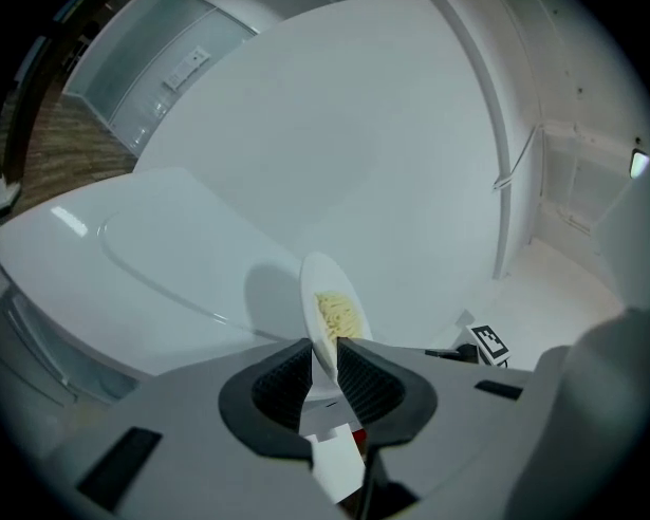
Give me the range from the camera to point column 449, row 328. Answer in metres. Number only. 1.392
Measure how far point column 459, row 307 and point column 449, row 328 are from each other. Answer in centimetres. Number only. 37.1
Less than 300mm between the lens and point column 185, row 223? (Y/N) Y
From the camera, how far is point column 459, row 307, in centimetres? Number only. 119.9
